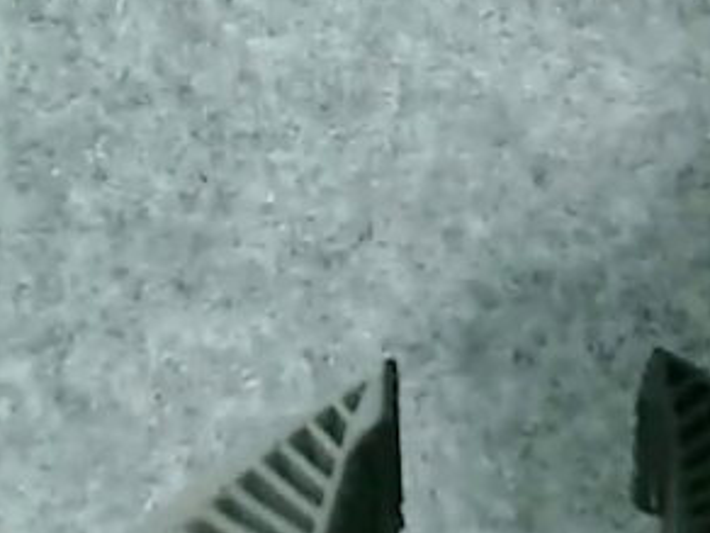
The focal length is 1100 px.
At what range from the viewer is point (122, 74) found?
0.153m

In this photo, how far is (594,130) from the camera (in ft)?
0.461

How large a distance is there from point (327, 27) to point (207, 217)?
0.030 metres

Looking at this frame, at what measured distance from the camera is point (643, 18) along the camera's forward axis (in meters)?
0.137

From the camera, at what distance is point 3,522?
0.537 ft

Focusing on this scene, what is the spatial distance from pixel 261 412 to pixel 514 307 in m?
0.037

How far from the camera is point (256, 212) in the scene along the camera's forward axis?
0.151 m

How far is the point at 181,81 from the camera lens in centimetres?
15.1

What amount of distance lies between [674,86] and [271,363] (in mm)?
65

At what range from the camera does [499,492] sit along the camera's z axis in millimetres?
149

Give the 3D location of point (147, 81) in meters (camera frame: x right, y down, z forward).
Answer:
(-0.028, -0.025, 0.152)

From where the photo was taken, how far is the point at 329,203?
0.149 meters

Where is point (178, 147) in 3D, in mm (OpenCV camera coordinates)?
(-24, -16, 152)

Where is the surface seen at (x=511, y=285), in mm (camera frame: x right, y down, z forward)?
(21, 3, 145)

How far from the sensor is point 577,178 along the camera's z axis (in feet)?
0.465

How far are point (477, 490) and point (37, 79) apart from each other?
0.081m

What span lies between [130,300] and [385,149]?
41 millimetres

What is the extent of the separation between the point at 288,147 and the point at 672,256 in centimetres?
5.3
